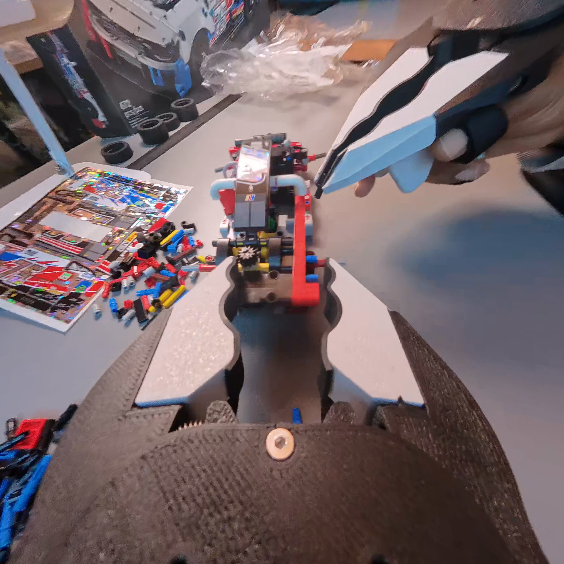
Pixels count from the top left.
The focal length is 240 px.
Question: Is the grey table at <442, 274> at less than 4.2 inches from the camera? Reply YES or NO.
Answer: NO.

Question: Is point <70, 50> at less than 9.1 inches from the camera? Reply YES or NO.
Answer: NO.

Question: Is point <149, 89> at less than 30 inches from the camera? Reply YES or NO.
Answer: YES.

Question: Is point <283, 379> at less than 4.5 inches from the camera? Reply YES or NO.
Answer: NO.

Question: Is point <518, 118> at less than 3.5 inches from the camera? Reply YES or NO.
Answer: NO.

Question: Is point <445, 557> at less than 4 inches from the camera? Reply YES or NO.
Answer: YES.

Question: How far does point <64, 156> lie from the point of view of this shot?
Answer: ~11.8 inches.

